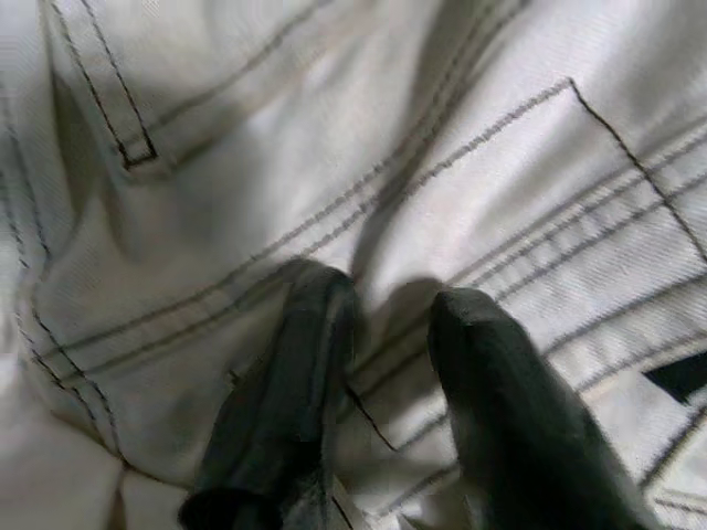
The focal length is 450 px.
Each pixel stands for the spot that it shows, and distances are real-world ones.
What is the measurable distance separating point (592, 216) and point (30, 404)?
0.458 feet

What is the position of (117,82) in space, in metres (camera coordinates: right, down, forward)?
(-0.055, -0.041, 0.104)

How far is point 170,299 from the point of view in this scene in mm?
106

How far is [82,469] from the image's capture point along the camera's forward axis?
0.11 meters

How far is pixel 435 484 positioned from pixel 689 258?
0.228 ft

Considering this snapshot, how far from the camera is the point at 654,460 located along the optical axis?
9.3 cm

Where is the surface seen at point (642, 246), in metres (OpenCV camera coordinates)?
(0.057, -0.002, 0.088)

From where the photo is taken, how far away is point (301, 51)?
0.336 ft

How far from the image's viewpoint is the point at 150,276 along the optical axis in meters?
0.11

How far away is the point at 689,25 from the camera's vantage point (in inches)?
3.36

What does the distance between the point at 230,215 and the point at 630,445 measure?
0.10 m

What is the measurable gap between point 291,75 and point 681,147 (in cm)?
8.2

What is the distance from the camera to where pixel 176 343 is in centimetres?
10.6

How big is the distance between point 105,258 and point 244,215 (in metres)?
0.04

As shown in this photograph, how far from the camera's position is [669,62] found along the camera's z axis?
0.09m

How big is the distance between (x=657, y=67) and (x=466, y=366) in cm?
7.0

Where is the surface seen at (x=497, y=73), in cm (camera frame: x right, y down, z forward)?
(2.9, -3.7, 9.0)

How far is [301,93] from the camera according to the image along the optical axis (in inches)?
4.03
